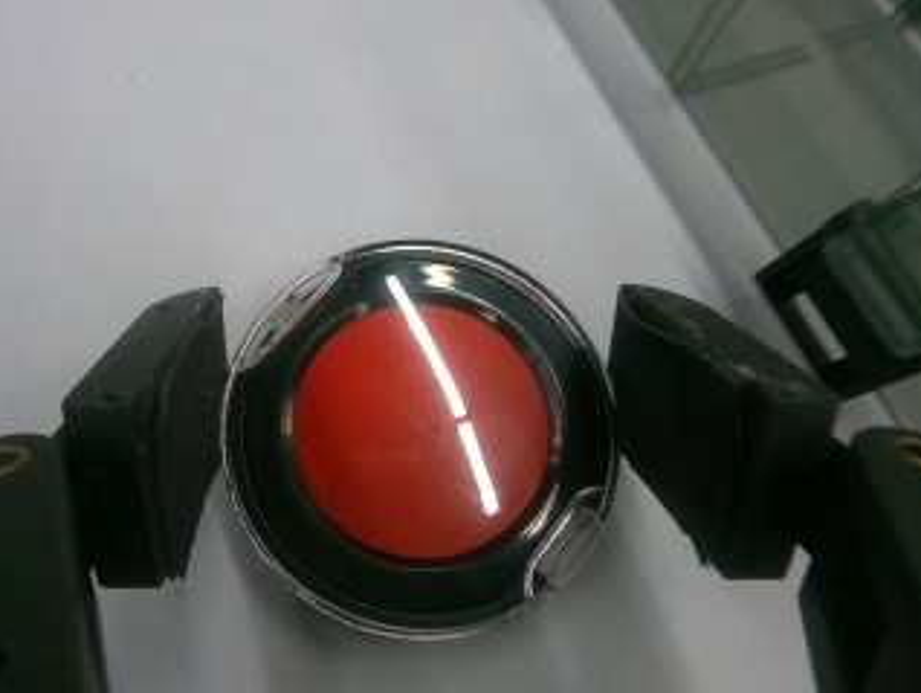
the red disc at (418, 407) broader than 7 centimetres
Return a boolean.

false

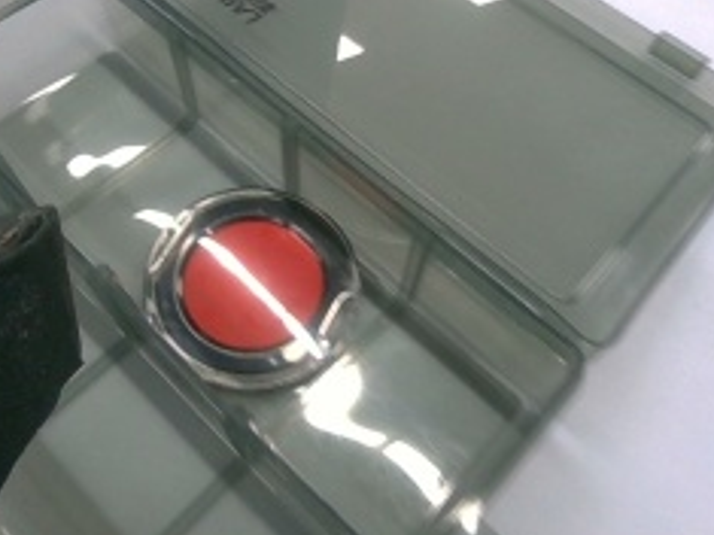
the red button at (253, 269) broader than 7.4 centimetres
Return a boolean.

false

